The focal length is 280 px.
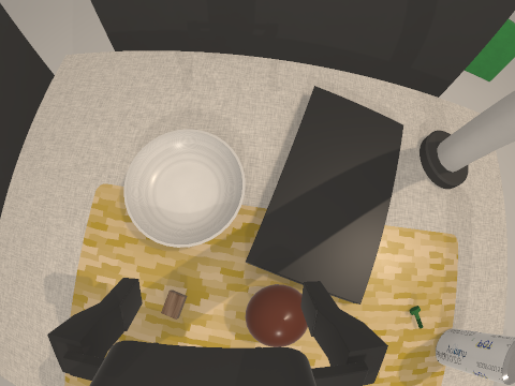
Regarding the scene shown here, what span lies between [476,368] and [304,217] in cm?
28.1

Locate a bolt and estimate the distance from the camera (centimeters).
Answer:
[416, 315], 29.9 centimeters

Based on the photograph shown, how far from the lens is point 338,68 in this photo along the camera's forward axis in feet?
1.960

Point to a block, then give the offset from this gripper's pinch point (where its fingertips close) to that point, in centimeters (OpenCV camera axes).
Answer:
[174, 305], offset (-6.8, 6.3, 12.8)

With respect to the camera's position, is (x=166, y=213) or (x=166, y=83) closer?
(x=166, y=213)

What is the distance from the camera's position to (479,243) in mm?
342

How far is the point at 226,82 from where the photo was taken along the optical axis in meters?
0.389

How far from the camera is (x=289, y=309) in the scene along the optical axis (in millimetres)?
245

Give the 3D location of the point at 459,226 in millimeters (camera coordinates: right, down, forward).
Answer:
(303, 50, 347)

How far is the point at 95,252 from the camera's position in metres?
0.307

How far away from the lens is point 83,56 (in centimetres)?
39.9

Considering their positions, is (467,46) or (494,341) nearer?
(494,341)

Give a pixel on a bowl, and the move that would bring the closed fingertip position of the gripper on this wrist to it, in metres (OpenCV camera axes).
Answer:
[184,187], offset (-0.068, -0.065, 0.181)

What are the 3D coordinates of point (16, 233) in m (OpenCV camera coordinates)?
(-0.349, 0.059, 0.303)

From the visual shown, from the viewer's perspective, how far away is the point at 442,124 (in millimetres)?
397

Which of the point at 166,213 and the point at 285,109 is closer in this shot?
the point at 166,213

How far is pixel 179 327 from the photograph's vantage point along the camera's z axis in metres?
0.291

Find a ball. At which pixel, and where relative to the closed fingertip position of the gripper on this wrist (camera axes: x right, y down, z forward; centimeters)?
(276, 315), offset (3.9, 5.3, 8.7)

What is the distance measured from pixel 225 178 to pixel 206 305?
0.493 ft

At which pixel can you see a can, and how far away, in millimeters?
(484, 354), 205 millimeters

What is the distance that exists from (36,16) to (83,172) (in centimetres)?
263.2

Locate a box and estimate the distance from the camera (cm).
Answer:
[332, 198], 32.2 cm

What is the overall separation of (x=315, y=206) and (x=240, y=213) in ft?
0.290
